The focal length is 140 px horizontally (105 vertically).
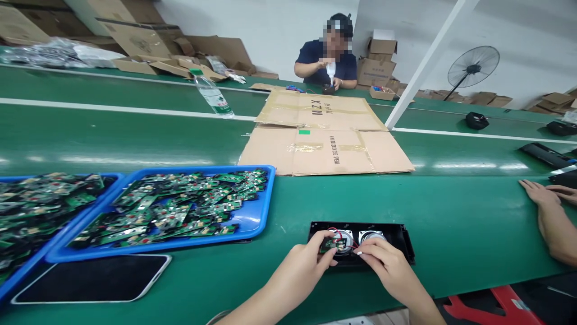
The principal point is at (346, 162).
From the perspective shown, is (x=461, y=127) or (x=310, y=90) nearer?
(x=310, y=90)

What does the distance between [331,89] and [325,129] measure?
1.911 feet

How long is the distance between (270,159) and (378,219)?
0.436 meters

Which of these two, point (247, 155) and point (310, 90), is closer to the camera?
point (247, 155)

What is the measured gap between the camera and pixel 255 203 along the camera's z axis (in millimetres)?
385

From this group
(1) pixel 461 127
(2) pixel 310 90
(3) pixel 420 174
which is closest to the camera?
(3) pixel 420 174

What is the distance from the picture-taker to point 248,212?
36.9 centimetres

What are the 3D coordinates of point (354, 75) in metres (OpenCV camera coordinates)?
(0.072, -1.041, 1.295)

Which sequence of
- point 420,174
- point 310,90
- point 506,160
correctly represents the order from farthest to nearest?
point 310,90 → point 506,160 → point 420,174

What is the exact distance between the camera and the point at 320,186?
18.23 inches

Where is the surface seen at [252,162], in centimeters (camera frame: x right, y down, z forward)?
(-31.6, 0.3, 47.9)

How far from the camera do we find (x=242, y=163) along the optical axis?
47.5 cm

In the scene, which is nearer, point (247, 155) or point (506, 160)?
point (247, 155)

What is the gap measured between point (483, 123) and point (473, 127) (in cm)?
7.8

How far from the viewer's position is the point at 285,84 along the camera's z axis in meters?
1.164

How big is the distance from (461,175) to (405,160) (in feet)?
0.949

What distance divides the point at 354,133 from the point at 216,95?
595 mm

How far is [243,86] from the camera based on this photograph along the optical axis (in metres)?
0.936

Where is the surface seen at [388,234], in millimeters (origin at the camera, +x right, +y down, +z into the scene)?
(111, 251, 376)

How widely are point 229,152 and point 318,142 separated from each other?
33.8 centimetres

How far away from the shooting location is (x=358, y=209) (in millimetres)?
423

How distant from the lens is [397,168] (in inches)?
22.45

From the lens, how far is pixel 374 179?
526mm
